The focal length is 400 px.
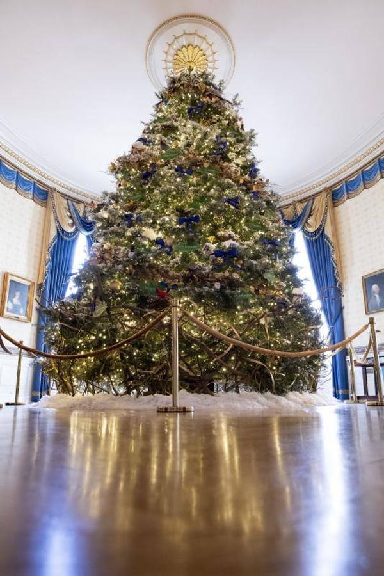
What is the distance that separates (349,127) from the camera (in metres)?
7.77

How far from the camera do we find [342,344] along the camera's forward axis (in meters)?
2.91

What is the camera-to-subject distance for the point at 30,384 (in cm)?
771

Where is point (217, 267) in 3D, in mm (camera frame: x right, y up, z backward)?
(239, 186, -3641)

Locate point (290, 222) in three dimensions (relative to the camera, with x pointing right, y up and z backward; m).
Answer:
(2.33, 1.54, -9.30)

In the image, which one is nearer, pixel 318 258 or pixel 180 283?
pixel 180 283

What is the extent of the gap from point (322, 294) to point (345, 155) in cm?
299

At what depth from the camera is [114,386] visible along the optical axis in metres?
3.46

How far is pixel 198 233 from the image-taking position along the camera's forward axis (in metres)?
3.90

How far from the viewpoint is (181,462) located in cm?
51

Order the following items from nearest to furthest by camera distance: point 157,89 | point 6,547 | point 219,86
point 6,547 < point 219,86 < point 157,89

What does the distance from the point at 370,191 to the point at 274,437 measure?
8281 millimetres

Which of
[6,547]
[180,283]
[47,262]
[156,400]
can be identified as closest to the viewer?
[6,547]

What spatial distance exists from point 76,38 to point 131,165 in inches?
114

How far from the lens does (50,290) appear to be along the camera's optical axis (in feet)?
27.5

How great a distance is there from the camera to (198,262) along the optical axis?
358 cm

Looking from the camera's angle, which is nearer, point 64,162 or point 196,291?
point 196,291

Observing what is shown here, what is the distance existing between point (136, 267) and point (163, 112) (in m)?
2.40

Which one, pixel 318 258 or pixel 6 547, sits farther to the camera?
pixel 318 258

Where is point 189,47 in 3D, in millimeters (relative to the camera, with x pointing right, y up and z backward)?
(-44, 3709, -6098)

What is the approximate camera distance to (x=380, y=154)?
25.4 feet

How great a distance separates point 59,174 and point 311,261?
19.8 feet

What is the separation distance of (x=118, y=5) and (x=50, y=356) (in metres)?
5.11
